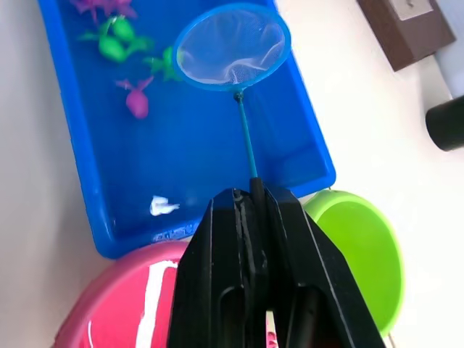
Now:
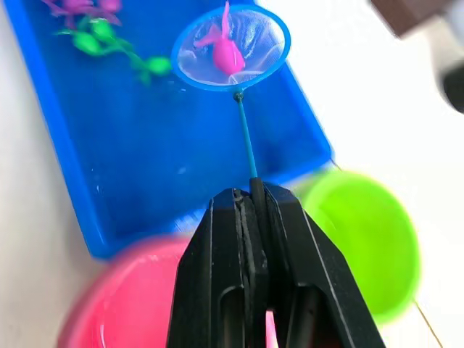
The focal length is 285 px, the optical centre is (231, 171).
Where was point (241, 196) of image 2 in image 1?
on the gripper
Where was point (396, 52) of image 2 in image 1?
[392, 84]
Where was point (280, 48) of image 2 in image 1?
moved
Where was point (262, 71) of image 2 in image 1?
moved
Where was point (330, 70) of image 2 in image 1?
[334, 93]
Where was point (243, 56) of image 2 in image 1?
moved
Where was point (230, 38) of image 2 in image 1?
moved
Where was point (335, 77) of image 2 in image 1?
[337, 99]
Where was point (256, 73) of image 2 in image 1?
moved
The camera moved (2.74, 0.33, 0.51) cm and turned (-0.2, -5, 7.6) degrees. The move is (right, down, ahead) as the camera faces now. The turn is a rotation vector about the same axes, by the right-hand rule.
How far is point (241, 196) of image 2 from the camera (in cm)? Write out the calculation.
Same point in image 1: it moves with the camera, so can't triangulate
Estimated depth: about 8.1 cm
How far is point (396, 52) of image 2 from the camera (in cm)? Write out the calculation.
Same point in image 1: (392, 84)
Lens distortion: small
With the camera's turn undone = (392, 84) rotated by (0.2, 5, -7.6) degrees = (413, 55)
Parallax in x = 413 - 396 = 17 px
Pixels from centre = 413 - 231 = 182 px
Depth = (focal length * move right - pixels from centre * move ahead) / parallax = (285 * 2.74 - 182 * 0.51) / 17 = (780.9 - 92.82) / 17 = 688.08 / 17 = 40.5 cm
